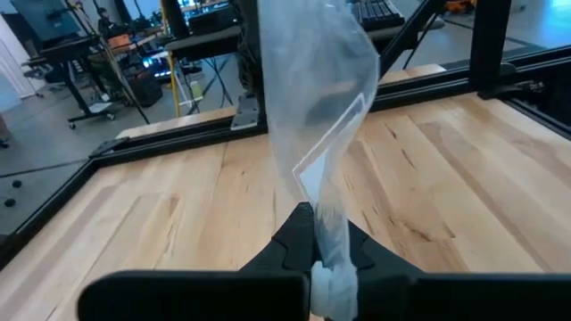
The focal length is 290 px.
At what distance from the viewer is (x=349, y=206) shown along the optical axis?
33.3 cm

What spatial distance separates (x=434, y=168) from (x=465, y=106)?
179 mm

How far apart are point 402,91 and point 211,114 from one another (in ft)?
1.305

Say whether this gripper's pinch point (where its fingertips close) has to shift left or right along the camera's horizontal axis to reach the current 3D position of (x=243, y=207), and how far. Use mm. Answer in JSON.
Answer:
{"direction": "left", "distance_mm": 68}

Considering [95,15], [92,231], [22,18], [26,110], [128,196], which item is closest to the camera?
[92,231]

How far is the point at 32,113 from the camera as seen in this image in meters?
4.760

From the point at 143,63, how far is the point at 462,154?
4.535 m

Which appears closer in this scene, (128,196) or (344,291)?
(344,291)

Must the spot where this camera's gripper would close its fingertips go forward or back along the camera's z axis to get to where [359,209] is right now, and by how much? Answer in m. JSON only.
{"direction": "forward", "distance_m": 0.215}

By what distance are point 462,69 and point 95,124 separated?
4225mm

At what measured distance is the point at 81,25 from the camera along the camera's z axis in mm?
3583

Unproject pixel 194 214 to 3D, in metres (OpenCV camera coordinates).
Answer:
(-0.124, 0.068, 0.383)

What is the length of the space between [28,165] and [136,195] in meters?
3.553

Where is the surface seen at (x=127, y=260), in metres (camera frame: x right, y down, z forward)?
(-0.189, 0.115, 0.339)

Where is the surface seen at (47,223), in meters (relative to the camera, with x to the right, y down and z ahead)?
(-0.373, 0.093, 0.444)

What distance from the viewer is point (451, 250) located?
0.258 m

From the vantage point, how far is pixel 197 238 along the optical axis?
34.4cm

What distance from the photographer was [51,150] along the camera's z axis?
3.249 metres

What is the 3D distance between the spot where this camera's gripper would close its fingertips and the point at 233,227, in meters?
0.254

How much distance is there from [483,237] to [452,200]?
0.053 metres

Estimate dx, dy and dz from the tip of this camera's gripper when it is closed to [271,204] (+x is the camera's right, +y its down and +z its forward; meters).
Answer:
(-0.030, 0.033, 0.256)

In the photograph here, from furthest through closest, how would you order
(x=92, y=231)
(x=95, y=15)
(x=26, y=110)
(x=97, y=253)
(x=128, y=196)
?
(x=26, y=110), (x=95, y=15), (x=128, y=196), (x=92, y=231), (x=97, y=253)

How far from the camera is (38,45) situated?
3.309 m

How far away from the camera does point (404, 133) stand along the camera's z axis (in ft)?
1.431

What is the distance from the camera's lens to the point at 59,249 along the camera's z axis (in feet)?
1.264

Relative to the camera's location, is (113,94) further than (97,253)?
Yes

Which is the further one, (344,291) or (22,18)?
(22,18)
